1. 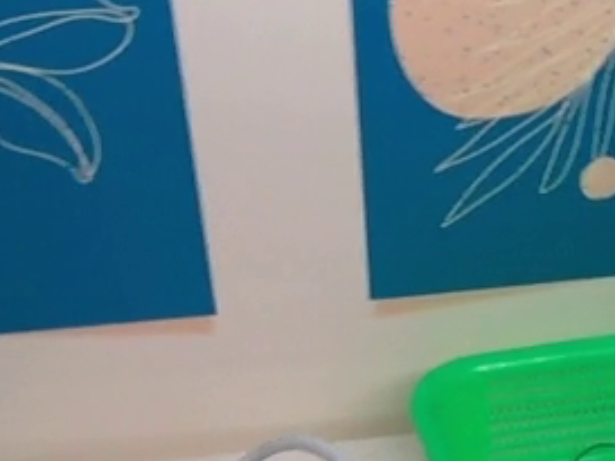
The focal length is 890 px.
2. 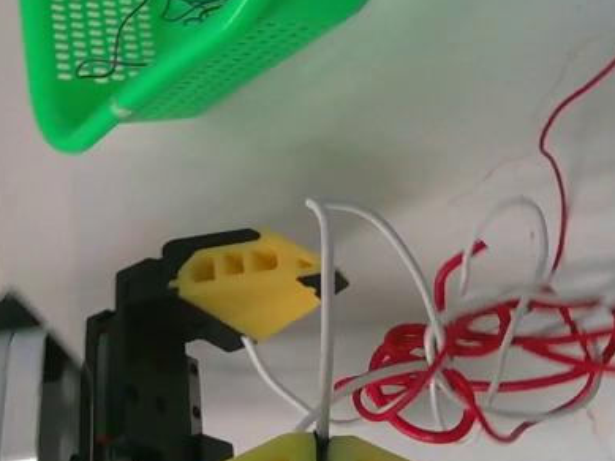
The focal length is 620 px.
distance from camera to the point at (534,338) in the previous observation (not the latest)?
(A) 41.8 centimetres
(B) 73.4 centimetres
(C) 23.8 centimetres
B
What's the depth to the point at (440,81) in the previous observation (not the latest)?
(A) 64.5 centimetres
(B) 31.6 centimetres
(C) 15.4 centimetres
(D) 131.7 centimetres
A
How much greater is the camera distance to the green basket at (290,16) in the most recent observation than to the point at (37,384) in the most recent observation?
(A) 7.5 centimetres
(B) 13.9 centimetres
B
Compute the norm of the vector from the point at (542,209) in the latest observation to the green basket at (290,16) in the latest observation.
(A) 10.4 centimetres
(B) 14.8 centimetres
B
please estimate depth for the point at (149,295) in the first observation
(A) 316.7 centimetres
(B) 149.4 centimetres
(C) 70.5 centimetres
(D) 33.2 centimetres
C
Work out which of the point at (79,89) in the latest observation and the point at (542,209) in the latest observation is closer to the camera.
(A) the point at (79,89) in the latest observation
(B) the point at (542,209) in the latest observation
B
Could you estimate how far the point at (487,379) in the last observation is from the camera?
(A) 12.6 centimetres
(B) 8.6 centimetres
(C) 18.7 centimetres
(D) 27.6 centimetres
D
